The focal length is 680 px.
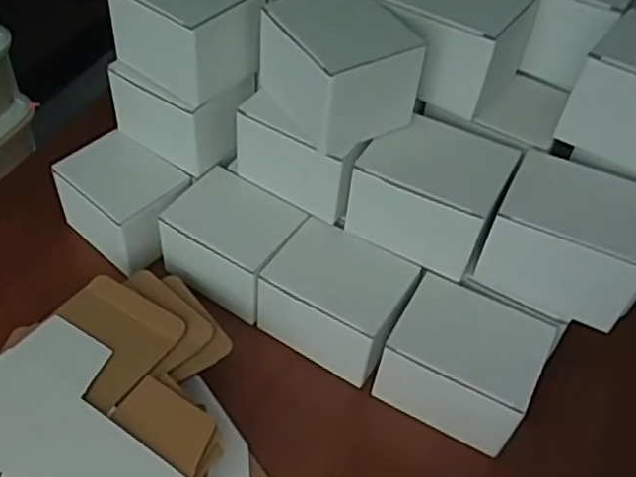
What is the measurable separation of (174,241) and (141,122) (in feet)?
0.442

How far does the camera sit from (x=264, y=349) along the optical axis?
642 millimetres

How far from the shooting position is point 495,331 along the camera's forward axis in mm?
574

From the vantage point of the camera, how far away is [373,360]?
58.0 centimetres

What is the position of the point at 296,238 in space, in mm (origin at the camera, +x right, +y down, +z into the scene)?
(-21, 1, 628)

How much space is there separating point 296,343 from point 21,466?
0.845 feet

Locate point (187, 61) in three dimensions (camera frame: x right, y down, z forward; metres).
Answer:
(-0.114, -0.155, 0.588)

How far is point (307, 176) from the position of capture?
2.002 feet

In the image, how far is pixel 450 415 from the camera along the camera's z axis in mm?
570

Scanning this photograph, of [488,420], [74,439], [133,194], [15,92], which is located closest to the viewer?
[74,439]

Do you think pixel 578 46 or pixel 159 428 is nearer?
pixel 159 428

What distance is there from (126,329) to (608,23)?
0.471 m

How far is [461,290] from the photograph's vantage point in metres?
0.596

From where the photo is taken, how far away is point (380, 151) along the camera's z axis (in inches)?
23.20

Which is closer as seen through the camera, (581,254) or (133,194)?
(581,254)

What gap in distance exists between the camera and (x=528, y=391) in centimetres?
53.4

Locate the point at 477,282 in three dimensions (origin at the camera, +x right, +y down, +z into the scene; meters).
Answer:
(0.132, 0.037, 0.591)

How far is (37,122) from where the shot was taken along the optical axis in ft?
5.818

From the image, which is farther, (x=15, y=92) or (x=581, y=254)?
(x=15, y=92)

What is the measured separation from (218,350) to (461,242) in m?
0.222

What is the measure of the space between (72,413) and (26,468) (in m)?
0.053

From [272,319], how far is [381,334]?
11.1 centimetres

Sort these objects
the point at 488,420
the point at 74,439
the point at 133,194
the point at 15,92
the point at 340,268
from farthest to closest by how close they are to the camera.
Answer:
the point at 15,92 → the point at 133,194 → the point at 340,268 → the point at 488,420 → the point at 74,439
